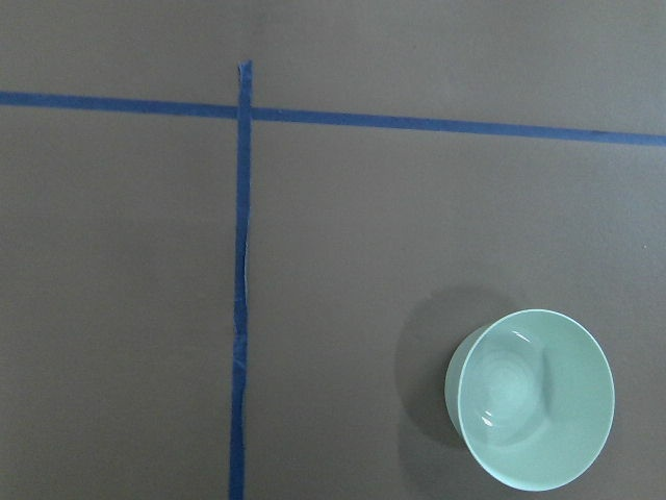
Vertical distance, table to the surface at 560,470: 36 millimetres
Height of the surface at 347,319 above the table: 0 millimetres
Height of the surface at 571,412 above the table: 24 millimetres
